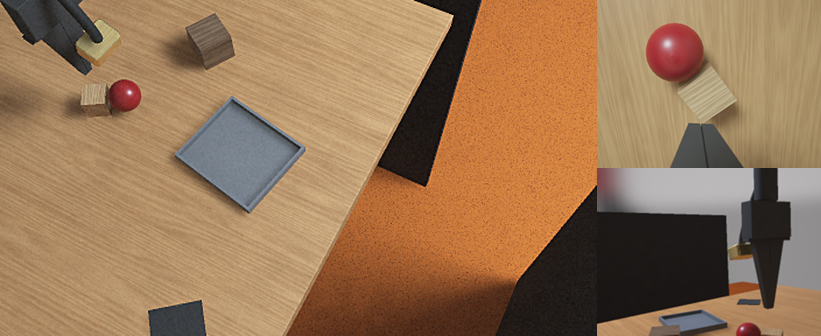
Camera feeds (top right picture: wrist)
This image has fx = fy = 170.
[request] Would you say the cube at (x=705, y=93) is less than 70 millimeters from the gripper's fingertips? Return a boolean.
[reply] True
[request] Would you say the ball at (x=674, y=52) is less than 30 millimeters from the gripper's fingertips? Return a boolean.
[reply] False
